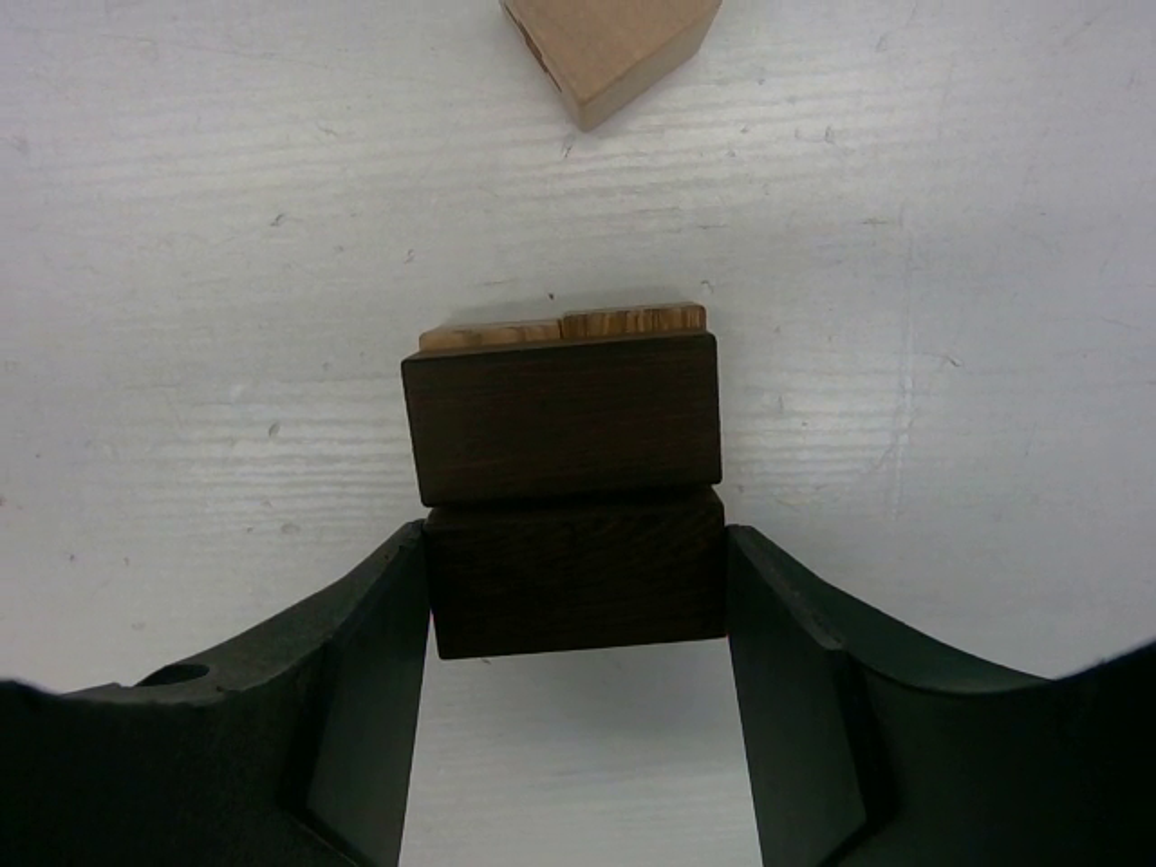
In this image, is the dark brown block near (573, 575) narrower than 0.53 in? (yes/no)
No.

From the image, estimate how long the dark brown block near (573, 575) really is. I need it in inches. Roughly is fine.
2 in.

Depth-wise, which is further back, the light tan block near (624, 49) or the dark brown block near (573, 575)?
The dark brown block.

